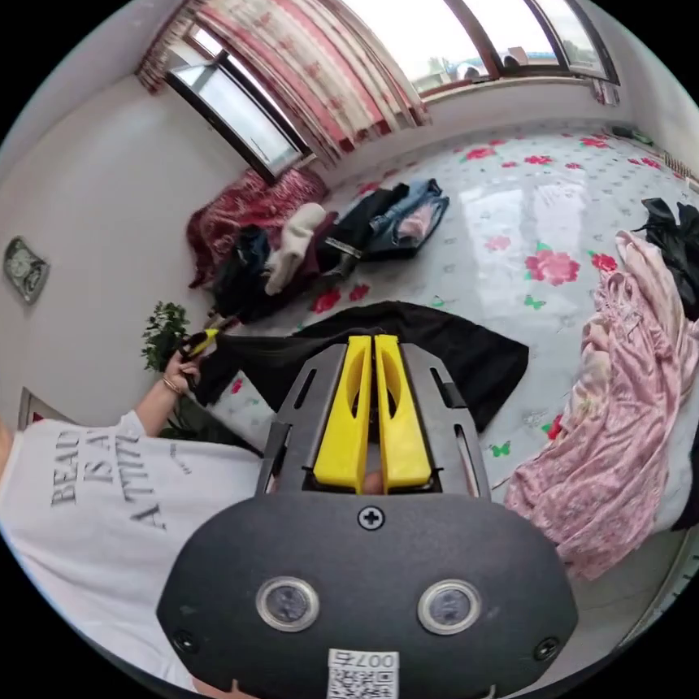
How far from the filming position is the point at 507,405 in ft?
1.211

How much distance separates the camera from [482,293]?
1.703 ft

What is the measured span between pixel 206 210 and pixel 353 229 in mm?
1499

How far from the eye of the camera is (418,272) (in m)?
0.685

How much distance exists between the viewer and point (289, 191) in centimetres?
158.9

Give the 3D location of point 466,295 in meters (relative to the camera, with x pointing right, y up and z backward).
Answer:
(0.309, 0.142, -0.543)

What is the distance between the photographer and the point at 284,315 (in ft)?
3.427

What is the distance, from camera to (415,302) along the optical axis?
0.633 m

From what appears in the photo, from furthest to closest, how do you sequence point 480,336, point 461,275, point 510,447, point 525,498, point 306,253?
point 306,253, point 461,275, point 480,336, point 510,447, point 525,498

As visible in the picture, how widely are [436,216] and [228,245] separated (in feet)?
4.351

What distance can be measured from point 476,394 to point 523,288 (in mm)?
308

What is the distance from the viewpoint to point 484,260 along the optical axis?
0.562m

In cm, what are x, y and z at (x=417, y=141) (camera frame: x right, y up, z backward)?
(48.2, 152.9, -121.3)

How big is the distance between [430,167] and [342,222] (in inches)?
35.84

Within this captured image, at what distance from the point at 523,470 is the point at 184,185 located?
8.439 feet

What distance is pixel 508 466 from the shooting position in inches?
12.40

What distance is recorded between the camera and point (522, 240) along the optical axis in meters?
0.513

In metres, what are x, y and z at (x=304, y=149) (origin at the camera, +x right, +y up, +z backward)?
(-0.456, 1.879, -1.648)

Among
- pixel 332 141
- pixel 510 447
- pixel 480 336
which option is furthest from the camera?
pixel 332 141

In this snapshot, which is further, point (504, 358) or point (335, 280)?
point (335, 280)

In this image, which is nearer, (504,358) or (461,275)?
(504,358)

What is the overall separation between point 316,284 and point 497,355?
2.454 ft

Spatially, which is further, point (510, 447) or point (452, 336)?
point (452, 336)
